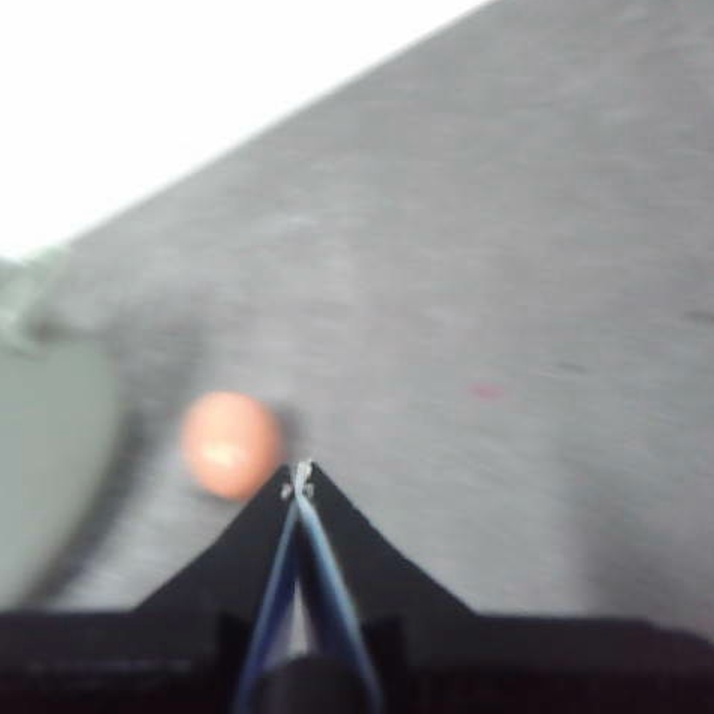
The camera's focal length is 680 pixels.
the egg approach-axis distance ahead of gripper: 16.7 cm
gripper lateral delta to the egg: 3.1 cm to the left
